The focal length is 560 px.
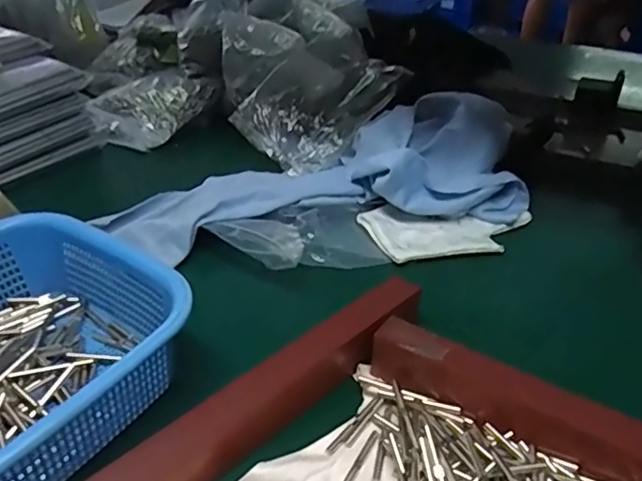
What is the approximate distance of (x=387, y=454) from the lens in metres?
0.347

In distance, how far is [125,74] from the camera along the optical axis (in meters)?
0.823

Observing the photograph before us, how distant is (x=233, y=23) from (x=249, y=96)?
12.2 cm

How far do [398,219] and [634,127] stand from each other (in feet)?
1.101

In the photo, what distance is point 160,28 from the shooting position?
849 millimetres

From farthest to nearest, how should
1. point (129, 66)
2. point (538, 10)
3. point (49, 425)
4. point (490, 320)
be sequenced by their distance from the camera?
point (538, 10)
point (129, 66)
point (490, 320)
point (49, 425)

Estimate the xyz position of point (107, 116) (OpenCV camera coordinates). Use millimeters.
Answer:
(-271, -157, 716)

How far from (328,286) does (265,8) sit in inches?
18.77

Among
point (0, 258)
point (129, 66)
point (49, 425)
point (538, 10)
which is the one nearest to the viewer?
point (49, 425)

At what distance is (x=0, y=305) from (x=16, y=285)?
0.063ft

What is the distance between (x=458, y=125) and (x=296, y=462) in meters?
0.378

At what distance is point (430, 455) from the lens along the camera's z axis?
1.095ft

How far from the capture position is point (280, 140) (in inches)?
25.45

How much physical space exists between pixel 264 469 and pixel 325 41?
53.3cm

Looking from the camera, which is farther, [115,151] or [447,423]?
[115,151]

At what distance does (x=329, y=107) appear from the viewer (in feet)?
2.277

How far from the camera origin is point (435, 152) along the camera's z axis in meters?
0.575

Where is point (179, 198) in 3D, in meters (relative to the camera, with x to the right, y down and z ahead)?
(-0.149, -0.044, 0.593)

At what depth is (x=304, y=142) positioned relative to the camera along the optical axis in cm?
64.9

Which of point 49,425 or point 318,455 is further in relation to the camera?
point 318,455

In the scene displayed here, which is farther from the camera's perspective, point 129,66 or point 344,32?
point 129,66

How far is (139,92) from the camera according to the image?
749mm

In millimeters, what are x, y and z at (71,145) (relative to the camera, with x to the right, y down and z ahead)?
(-297, -114, 673)
